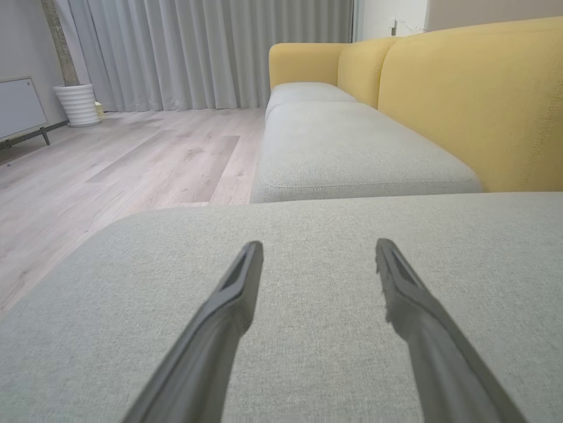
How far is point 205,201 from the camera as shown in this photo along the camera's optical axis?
1.370 m

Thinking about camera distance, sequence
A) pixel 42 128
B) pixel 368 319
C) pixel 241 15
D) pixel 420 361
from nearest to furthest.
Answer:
pixel 420 361
pixel 368 319
pixel 42 128
pixel 241 15

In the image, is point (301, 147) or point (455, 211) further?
point (301, 147)

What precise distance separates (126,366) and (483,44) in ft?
3.289

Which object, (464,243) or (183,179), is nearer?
(464,243)

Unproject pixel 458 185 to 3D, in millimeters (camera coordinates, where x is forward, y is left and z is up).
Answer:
(624, -413, 62)

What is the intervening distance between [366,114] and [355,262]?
0.990 m

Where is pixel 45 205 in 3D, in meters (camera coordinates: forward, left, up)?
(1.423, 1.086, 0.024)

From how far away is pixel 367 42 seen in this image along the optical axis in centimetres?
189.4

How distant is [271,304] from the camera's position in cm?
27.2

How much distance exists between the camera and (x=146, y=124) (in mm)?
2983

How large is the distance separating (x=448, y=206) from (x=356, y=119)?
0.717 metres

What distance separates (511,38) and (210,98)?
3498 mm

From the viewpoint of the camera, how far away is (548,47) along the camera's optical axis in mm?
512

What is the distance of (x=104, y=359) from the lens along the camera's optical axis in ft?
0.796

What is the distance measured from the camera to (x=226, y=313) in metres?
0.076

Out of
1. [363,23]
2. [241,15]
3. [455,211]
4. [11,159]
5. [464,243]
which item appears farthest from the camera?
[241,15]

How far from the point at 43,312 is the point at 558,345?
0.481 meters

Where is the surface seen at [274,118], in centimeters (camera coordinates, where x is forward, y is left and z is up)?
(125.3, 2.6, 39.5)

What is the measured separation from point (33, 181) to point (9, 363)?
188.1cm

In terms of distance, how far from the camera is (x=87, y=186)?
160.7cm

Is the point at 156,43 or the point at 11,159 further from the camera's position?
the point at 156,43

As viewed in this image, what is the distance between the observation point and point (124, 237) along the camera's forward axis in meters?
0.425
